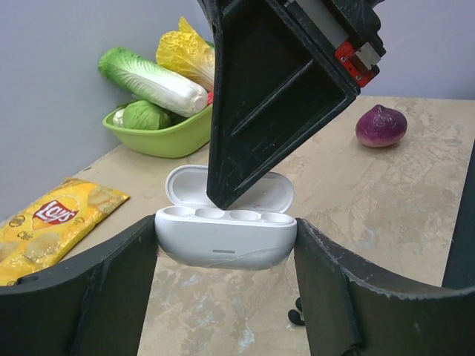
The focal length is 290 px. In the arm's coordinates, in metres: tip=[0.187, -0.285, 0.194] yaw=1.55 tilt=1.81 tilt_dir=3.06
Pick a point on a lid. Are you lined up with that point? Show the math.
Lid: pixel (272, 193)
Spot straight below the gripper: (226, 228)
Error right in the picture ≈ 0.027 m
Error up in the picture ≈ 0.014 m
Picture right, in the arm's axes = (cos(yaw), sin(yaw)) = (cos(1.55), sin(1.55)) = (0.021, 1.000)
Picture up, in the arm's axes = (-sin(yaw), cos(yaw)) = (-1.000, 0.021)
Move = error right * picture right + error up * picture up = 0.027 * (0.021, 1.000) + 0.014 * (-1.000, 0.021) = (-0.013, 0.027) m
New position = tip + move = (0.187, -0.285) + (-0.013, 0.027) = (0.174, -0.258) m
Distance to move = sqrt((-0.013)^2 + 0.027^2) = 0.030 m
Lined up (within 0.02 m)? 0.030 >= 0.02, so no
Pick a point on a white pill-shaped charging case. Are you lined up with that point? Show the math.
White pill-shaped charging case: pixel (251, 236)
Spot straight below the gripper: (226, 228)
Error right in the picture ≈ 0.014 m
Error up in the picture ≈ -0.018 m
Picture right, in the arm's axes = (cos(yaw), sin(yaw)) = (cos(1.55), sin(1.55)) = (0.021, 1.000)
Picture up, in the arm's axes = (-sin(yaw), cos(yaw)) = (-1.000, 0.021)
Move = error right * picture right + error up * picture up = 0.014 * (0.021, 1.000) + (-0.018) * (-1.000, 0.021) = (0.018, 0.014) m
New position = tip + move = (0.187, -0.285) + (0.018, 0.014) = (0.205, -0.271) m
Distance to move = sqrt(0.018^2 + 0.014^2) = 0.023 m
Lined up (within 0.02 m)? 0.023 >= 0.02, so no
